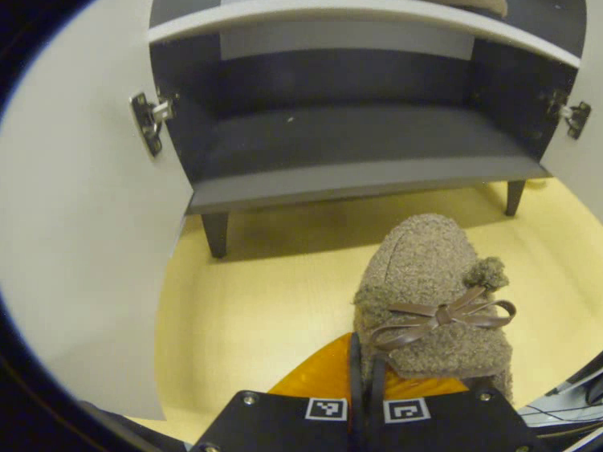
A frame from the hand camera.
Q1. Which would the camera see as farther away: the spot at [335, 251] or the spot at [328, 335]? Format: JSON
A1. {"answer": "spot at [335, 251]"}

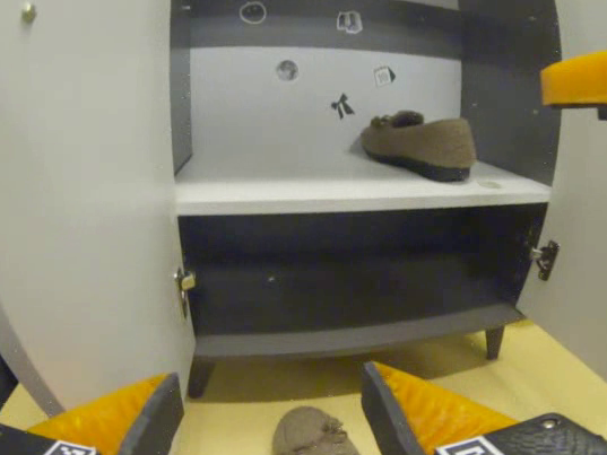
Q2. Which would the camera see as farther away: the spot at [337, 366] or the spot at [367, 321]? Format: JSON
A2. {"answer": "spot at [337, 366]"}

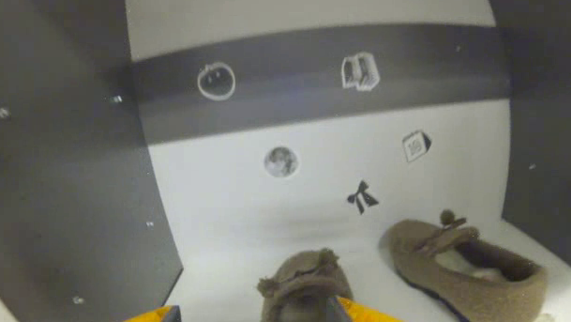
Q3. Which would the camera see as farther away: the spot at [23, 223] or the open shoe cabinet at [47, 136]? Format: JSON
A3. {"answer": "open shoe cabinet at [47, 136]"}

